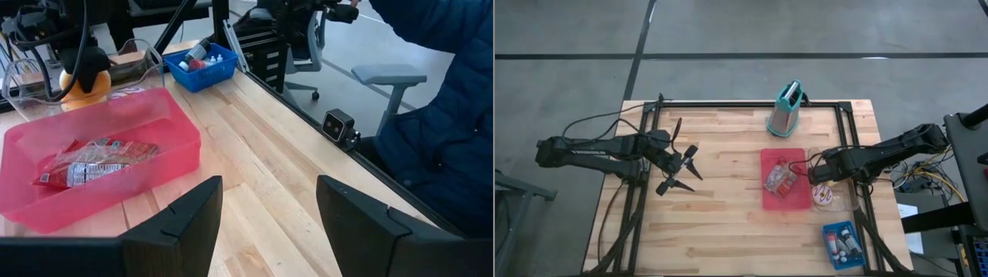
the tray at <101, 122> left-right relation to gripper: left
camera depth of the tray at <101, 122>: 17.7 inches
